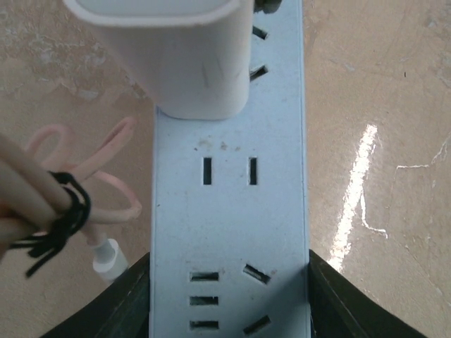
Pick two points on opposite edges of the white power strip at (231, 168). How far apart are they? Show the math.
Actual size ≈ 4.3 cm
Edges: (153, 168), (305, 168)
Size in pixels = 305 - 153 = 152 px
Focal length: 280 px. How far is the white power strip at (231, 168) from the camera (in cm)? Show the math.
Distance from the camera = focal length * actual size / size in pixels = 280 * 4.3 / 152 = 7.9 cm
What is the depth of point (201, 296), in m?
0.07
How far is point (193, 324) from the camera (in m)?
0.07
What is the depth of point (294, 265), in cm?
7.5
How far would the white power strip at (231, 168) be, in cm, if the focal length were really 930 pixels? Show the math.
Distance from the camera = focal length * actual size / size in pixels = 930 * 4.3 / 152 = 26.3 cm
